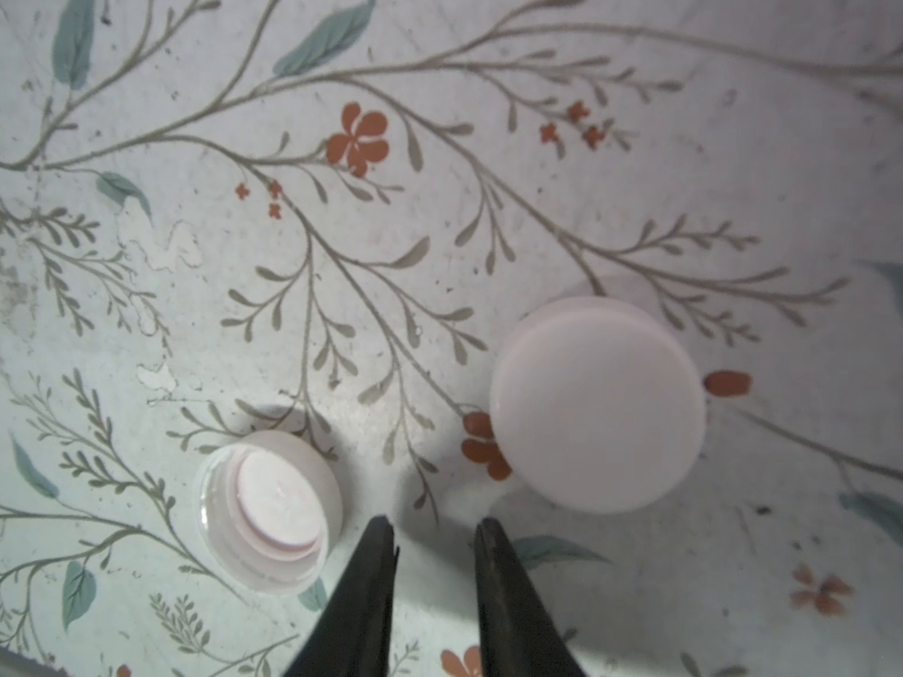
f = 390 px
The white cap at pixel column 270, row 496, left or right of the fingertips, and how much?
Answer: 1.9in to the left.
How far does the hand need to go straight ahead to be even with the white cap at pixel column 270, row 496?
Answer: 0.7in.
